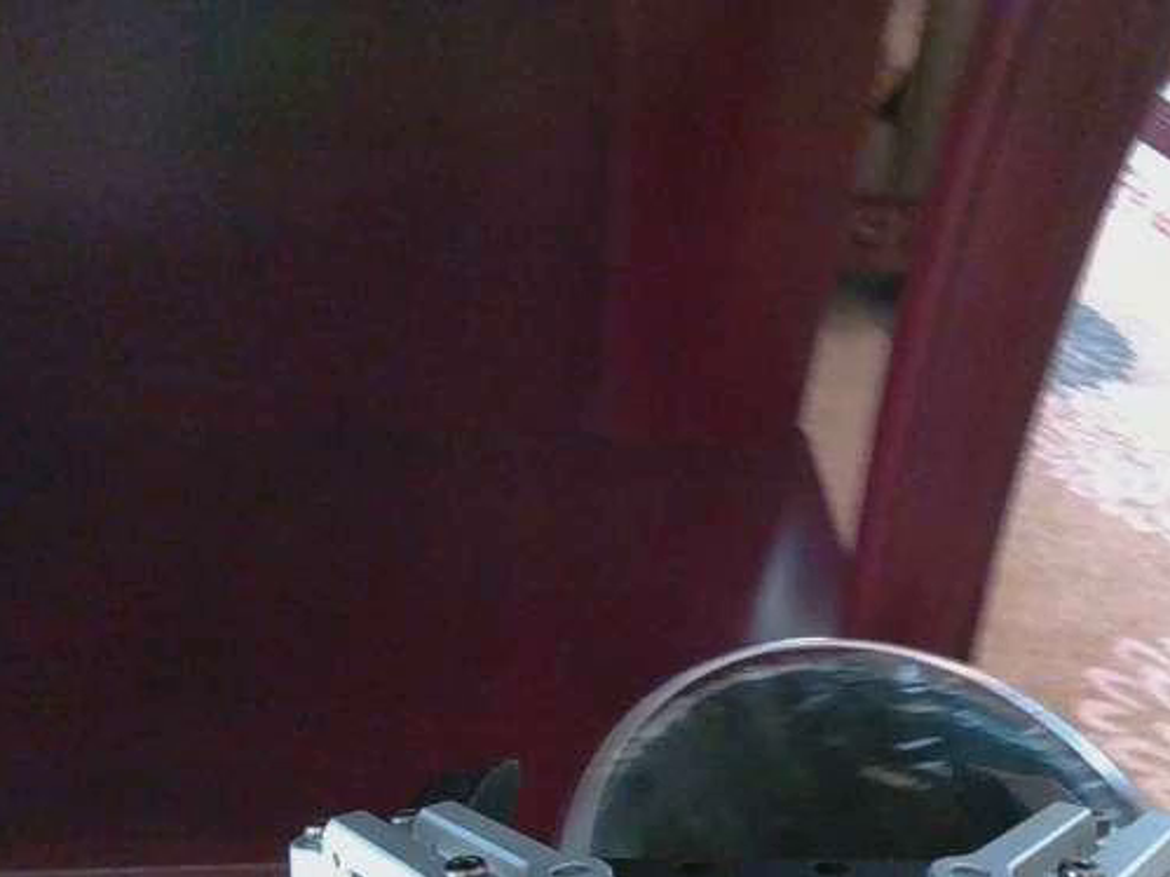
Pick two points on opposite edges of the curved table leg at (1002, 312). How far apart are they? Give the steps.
True size ≈ 6.8 cm
Endpoints: (908, 281), (1057, 331)
Size in pixels = √((1057 − 908)² + (331 − 281)²) = 157 px
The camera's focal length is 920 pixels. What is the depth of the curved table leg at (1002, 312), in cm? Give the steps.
Distance = focal length × true size ÷ size in pixels = 920 × 6.8 ÷ 157 = 39.8 cm
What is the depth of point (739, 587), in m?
0.711
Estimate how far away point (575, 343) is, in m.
0.751
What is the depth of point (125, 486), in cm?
71.1
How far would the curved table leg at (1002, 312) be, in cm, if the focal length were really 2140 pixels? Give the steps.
Distance = focal length × true size ÷ size in pixels = 2140 × 6.8 ÷ 157 = 92.7 cm
